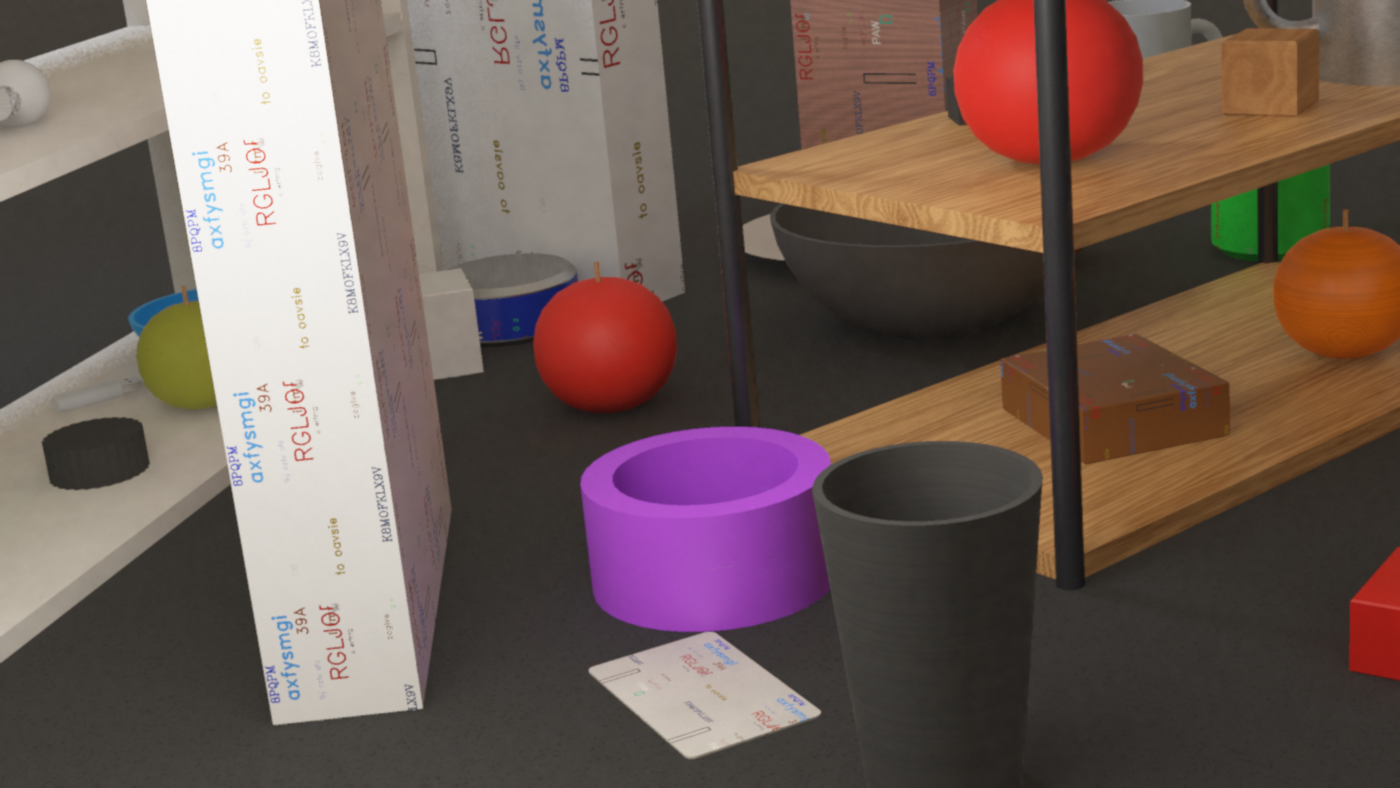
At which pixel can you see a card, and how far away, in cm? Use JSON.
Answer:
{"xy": [703, 694], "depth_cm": 75.3}

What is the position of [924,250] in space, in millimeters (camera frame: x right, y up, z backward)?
(116, 74, -1069)

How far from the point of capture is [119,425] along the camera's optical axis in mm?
1021

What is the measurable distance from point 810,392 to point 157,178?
0.469m

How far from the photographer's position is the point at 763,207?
1461 millimetres

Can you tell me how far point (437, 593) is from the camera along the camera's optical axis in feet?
2.804

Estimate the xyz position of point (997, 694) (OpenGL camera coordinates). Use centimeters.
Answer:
(9.2, -9.2, -63.5)

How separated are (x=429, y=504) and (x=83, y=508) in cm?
21.0

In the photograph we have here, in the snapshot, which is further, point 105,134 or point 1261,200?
point 1261,200

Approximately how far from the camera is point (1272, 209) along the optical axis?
1.169 metres

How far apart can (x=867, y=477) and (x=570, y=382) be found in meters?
0.390

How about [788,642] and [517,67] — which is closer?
[788,642]

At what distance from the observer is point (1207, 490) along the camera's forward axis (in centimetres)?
86.8

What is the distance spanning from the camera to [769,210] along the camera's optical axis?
145.1 cm

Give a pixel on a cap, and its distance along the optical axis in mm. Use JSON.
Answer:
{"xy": [95, 453], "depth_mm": 991}

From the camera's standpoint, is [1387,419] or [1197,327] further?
[1197,327]

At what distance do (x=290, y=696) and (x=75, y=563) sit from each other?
0.197m

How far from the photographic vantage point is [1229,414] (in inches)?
36.31

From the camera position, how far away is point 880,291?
3.577 feet
